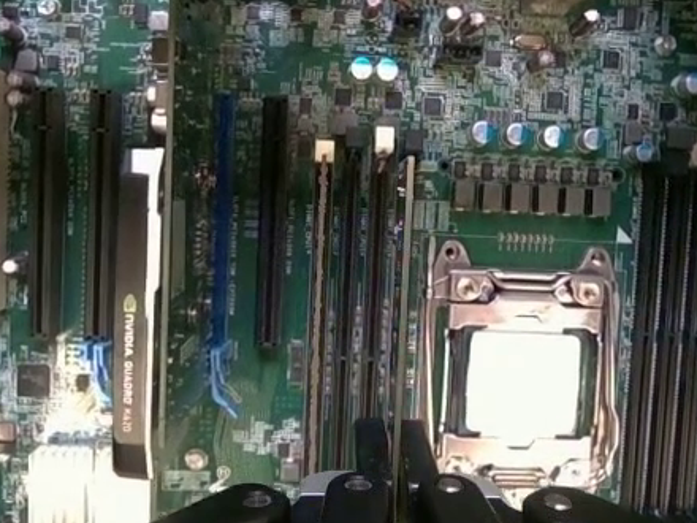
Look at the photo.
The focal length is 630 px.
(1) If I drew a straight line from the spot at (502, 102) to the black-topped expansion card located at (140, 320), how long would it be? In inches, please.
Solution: Looks like 6.0 inches.
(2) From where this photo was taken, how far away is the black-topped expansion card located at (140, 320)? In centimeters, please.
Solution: Maybe 16.2 centimeters.
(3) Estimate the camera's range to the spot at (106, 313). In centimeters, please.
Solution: Somewhere near 22.3 centimeters.
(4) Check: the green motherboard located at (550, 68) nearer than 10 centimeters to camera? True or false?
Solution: false
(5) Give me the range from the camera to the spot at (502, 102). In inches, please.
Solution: Maybe 9.2 inches.
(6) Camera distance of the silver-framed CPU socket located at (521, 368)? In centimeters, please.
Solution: About 23.4 centimeters from the camera.
